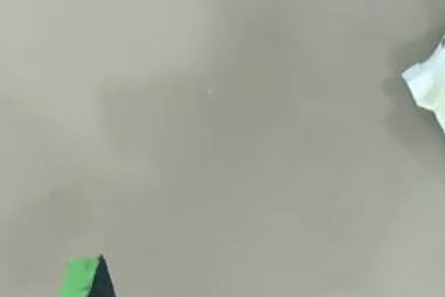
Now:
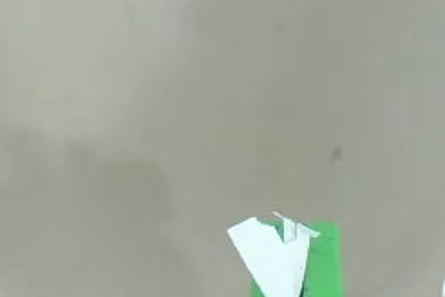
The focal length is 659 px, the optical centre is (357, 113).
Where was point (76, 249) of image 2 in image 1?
[334, 185]
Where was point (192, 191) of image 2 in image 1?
[417, 127]
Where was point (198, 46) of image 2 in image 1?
[415, 25]
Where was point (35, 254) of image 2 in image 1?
[301, 196]
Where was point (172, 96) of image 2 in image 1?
[400, 61]
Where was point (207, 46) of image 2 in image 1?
[421, 24]
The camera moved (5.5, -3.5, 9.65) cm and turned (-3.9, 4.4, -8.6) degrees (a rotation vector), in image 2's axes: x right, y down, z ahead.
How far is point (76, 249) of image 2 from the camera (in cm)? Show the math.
Same point in image 1: (334, 185)
Lens distortion: too large to triangulate
Depth by eye ≈ 19.8 cm
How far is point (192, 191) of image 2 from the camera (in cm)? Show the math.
Same point in image 1: (417, 127)
Lens distortion: small
Corrected for the turn = (417, 127) rotated by (3.9, -4.4, 8.6) degrees = (367, 87)
Shift in x = 367 − 192 = 175 px
Pixels from centre = 367 − 357 = 10 px
Depth = (focal length × move right − pixels from centre × move ahead) / shift = (659 × 5.5 − 10 × 9.65) / 175 = (3624.5 − 96.5) / 175 = 3528 / 175 = 20.2 cm
